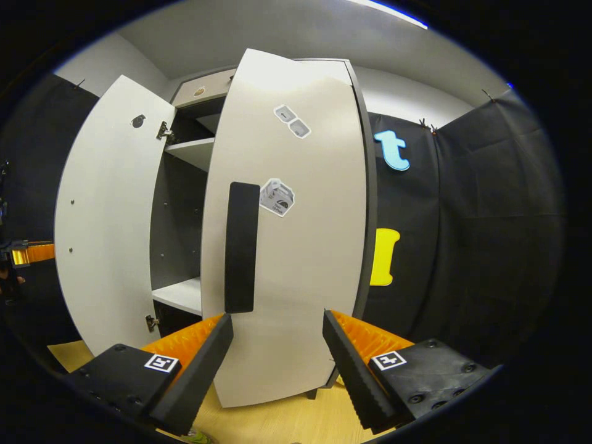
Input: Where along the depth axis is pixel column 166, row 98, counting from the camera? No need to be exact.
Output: 41 cm
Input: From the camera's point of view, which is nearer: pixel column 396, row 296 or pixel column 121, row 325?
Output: Pixel column 121, row 325
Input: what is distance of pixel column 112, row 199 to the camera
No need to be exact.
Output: 27 cm
